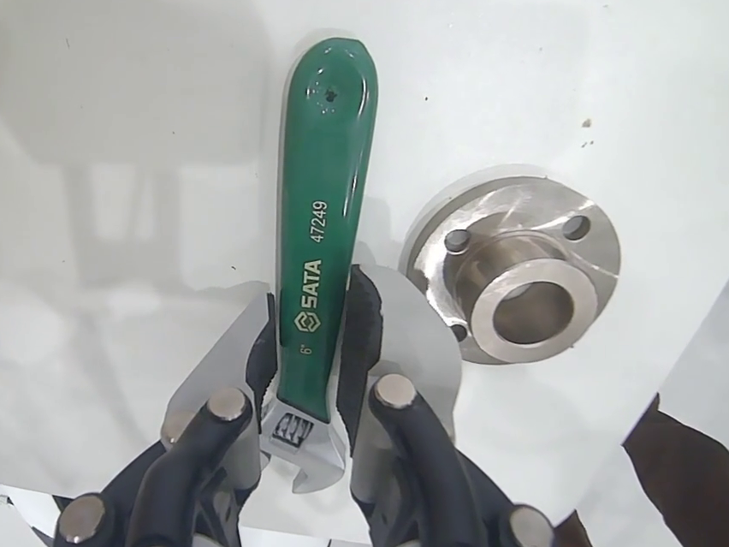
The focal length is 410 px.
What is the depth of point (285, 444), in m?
0.139
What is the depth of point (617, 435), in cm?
14.4
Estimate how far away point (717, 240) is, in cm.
10.4
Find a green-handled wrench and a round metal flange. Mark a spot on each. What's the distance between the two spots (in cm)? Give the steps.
Green-handled wrench: pixel (333, 86), depth: about 9.3 cm
Round metal flange: pixel (519, 259), depth: about 9.3 cm
Difference across the image: about 5.9 cm
Depth difference = 9.3 - 9.3 = 0.0 cm
Total distance = sqrt(difference across the image^2 + depth difference^2) = sqrt(5.9^2 + 0.0^2) = 5.9 cm
